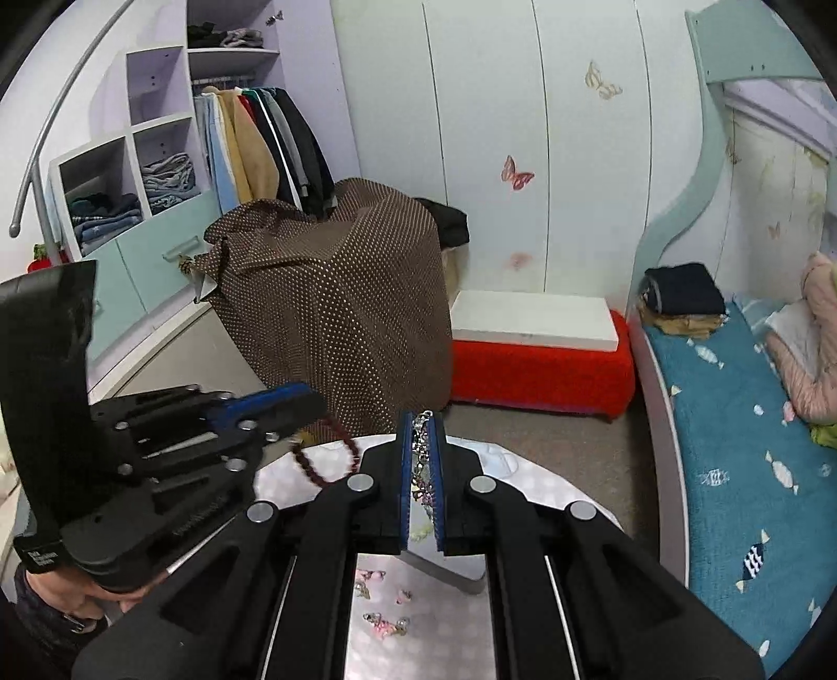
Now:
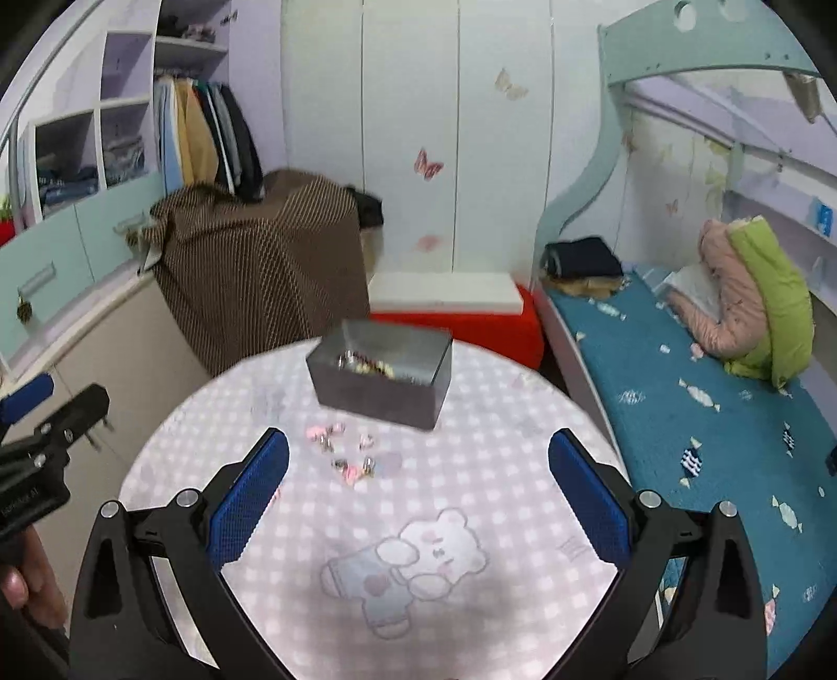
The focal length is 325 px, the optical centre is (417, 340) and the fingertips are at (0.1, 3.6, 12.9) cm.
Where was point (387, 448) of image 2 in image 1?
[426, 608]
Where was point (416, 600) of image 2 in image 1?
out of view
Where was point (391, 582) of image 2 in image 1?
out of view
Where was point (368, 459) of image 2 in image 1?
[402, 619]
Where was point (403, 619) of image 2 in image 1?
out of view
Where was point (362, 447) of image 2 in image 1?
[399, 603]
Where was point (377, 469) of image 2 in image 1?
[411, 628]
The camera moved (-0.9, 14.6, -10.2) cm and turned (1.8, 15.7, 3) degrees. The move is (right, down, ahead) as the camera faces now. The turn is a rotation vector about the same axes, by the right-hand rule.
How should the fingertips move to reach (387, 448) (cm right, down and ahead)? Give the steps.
Same point in image 1: (426, 608)
Lens distortion: too large to triangulate
Depth ≈ 31.7 cm
Right of the camera ≈ -3.1 cm
Down from the camera ≈ 10.9 cm
From the fingertips = (right, down, depth) − fingertips = (-3.1, 10.9, 31.7) − (0.1, 3.6, 12.9) = (-3.2, 7.3, 18.8) cm
If I closed now, would that point be between the fingertips? no
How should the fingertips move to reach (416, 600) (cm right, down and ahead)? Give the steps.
Same point in image 1: out of view, so can't triangulate
Depth ≈ 18.7 cm
Right of the camera ≈ -0.1 cm
Down from the camera ≈ 19.7 cm
From the fingertips = (right, down, depth) − fingertips = (-0.1, 19.7, 18.7) − (0.1, 3.6, 12.9) = (-0.2, 16.1, 5.8) cm
If I closed now, would that point be between the fingertips? no
